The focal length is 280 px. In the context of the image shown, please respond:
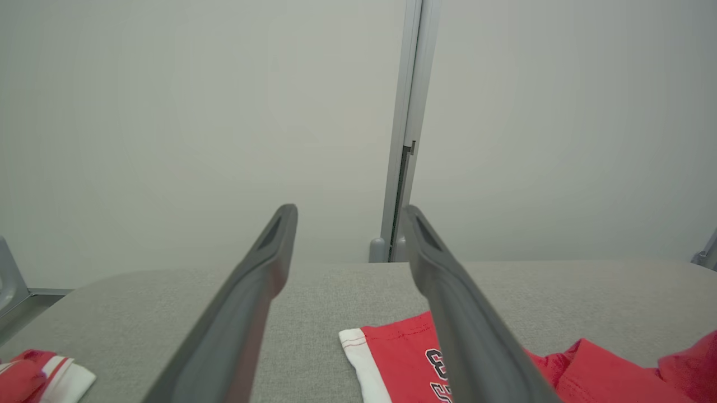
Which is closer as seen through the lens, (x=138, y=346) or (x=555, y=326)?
(x=138, y=346)

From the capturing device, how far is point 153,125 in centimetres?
57.6

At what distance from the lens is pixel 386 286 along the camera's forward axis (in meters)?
0.370

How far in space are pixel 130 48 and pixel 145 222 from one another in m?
0.395

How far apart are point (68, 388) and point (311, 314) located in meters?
0.219

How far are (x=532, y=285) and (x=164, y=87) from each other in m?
0.758

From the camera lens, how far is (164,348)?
0.864 feet

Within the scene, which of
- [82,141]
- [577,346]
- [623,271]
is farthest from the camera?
[82,141]

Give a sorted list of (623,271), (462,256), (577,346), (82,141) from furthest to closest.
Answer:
(462,256), (82,141), (623,271), (577,346)

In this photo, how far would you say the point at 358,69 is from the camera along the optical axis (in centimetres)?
57.0

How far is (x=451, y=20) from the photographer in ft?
1.786

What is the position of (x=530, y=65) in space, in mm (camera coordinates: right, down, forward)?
(383, -287, 585)

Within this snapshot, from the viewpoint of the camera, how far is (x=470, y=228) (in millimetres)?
738

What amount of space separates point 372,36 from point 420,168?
310 millimetres

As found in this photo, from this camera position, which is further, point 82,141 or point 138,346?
point 82,141

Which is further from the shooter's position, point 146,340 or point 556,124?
point 556,124

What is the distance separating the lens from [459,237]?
748 millimetres

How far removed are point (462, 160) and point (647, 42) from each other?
1.642 feet

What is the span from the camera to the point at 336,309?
12.72 inches

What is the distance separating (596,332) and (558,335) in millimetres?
52

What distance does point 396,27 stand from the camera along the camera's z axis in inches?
21.47

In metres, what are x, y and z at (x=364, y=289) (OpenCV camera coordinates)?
(0.010, 0.126, 0.361)

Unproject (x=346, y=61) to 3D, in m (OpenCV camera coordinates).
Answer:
(-0.021, -0.277, 0.562)
